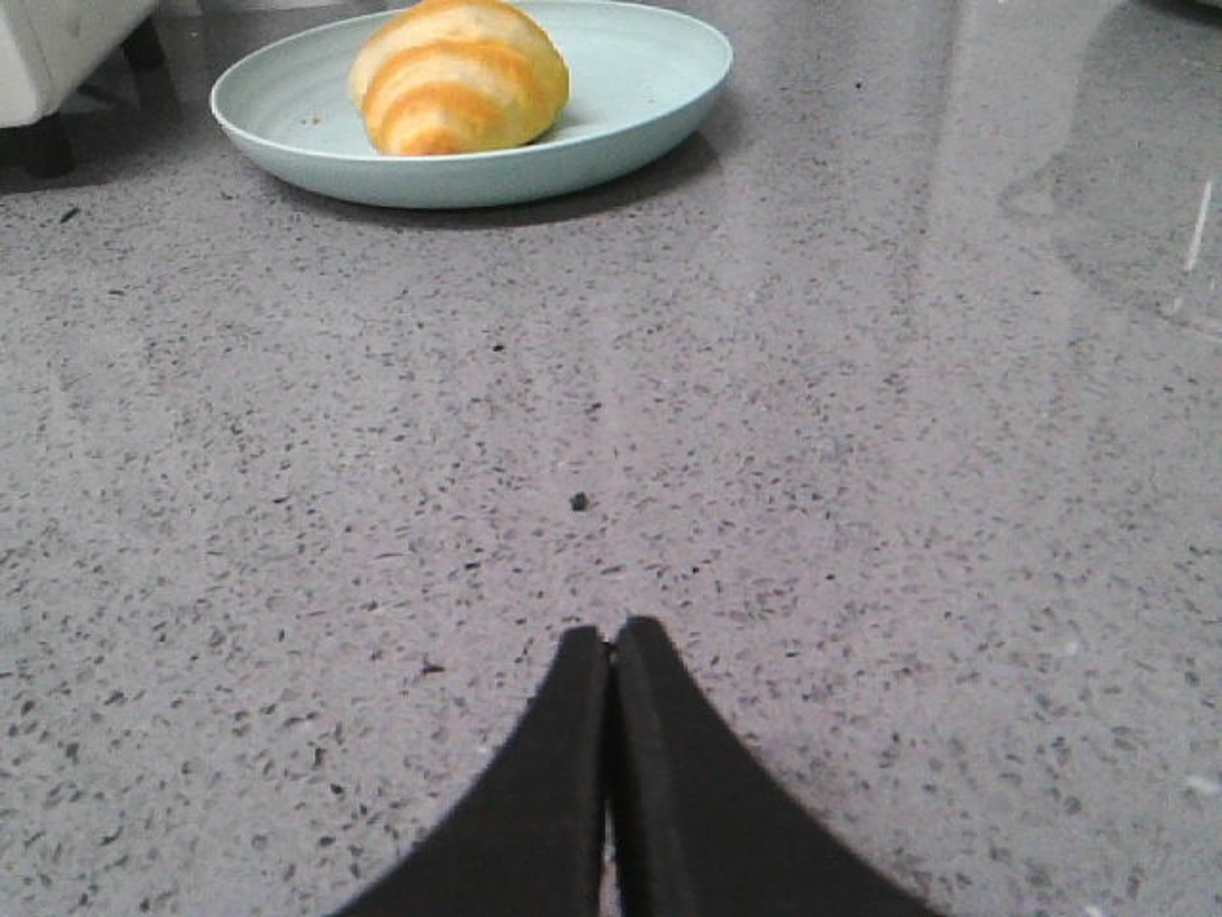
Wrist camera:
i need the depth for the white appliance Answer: Close to 34.1cm.
